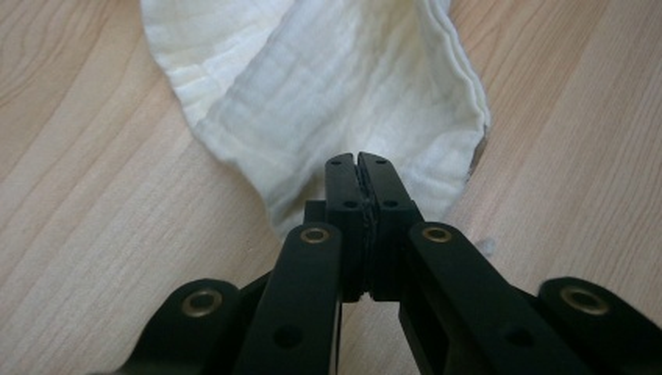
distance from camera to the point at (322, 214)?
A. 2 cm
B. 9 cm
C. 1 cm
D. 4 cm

B

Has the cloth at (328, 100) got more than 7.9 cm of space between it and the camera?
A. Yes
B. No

A

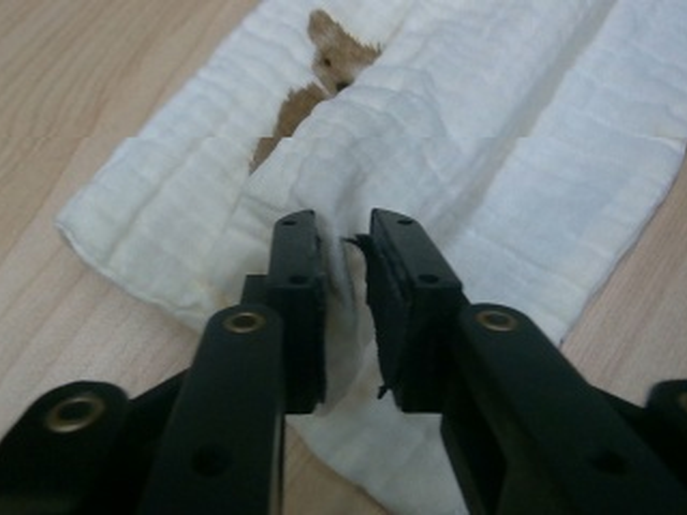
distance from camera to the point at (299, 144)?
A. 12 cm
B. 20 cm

A

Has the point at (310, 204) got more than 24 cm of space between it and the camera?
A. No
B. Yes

A

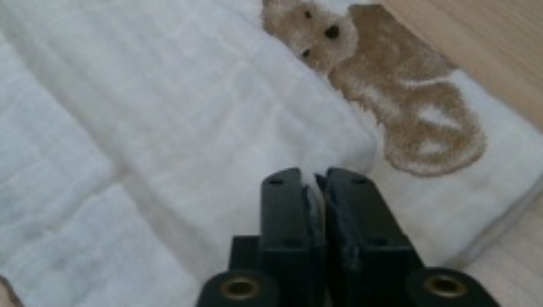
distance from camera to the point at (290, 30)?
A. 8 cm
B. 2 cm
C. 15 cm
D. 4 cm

C

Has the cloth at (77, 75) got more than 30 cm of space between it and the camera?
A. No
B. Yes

A

